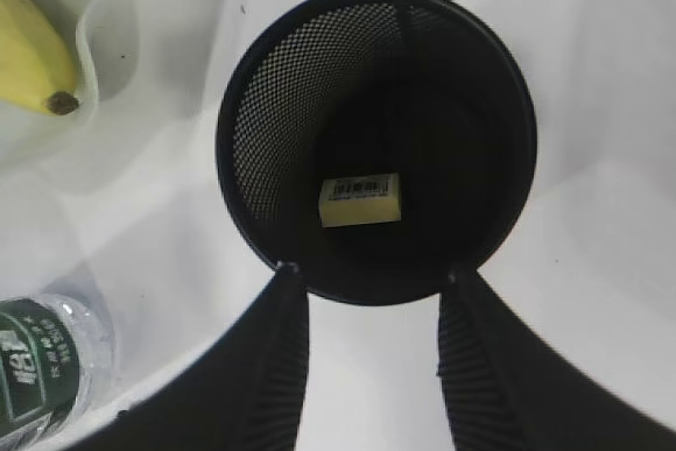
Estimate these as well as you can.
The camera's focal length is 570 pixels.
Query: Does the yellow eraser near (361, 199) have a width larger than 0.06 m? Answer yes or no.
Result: No.
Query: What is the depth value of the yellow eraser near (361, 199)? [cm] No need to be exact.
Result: 22 cm.
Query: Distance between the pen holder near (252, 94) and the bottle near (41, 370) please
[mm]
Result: 140 mm.
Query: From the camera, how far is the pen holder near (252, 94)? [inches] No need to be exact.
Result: 6 in.
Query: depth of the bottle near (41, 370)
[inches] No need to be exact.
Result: 8 in.
